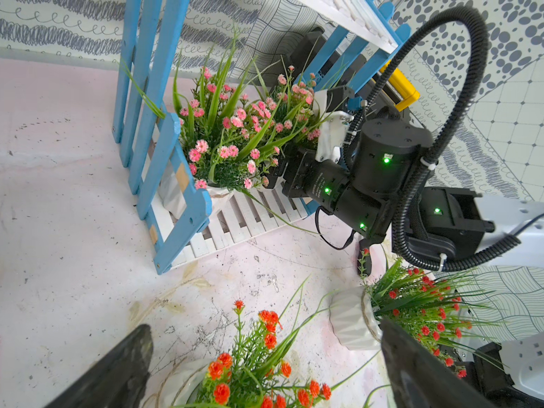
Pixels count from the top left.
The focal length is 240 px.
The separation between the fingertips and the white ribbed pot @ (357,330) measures 0.323 metres.
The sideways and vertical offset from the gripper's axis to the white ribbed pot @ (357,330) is 0.136 metres to the right and 0.235 metres down.
